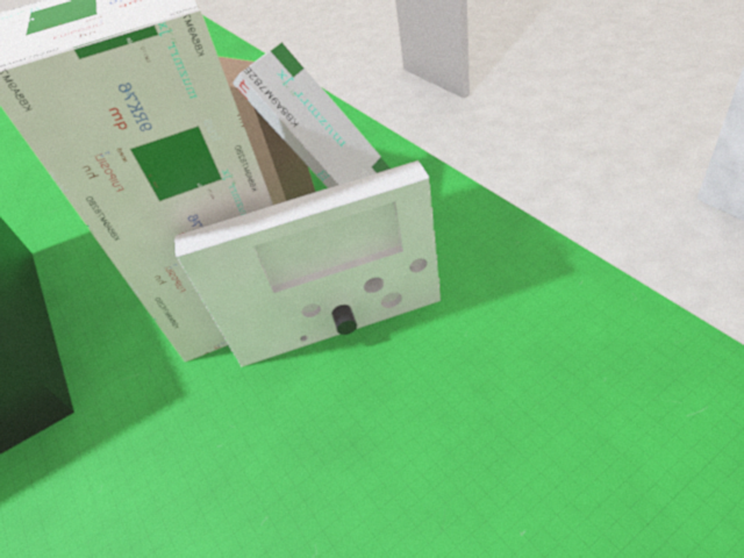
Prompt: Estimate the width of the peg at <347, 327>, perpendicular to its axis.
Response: Approximately 16 mm

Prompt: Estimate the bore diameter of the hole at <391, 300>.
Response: Approximately 17 mm

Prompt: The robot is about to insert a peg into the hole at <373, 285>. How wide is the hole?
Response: Approximately 16 mm

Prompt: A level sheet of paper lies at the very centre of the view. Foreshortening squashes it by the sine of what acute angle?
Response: Approximately 46 deg

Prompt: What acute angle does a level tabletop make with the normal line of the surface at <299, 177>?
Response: Approximately 0 deg

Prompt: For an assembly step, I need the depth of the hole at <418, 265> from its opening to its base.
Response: Approximately 7 mm

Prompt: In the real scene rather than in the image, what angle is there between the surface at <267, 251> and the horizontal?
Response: Approximately 90 deg

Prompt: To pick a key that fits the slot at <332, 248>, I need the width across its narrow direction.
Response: Approximately 46 mm

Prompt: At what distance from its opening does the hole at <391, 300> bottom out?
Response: Approximately 6 mm

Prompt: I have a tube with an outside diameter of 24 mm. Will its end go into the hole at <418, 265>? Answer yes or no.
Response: No

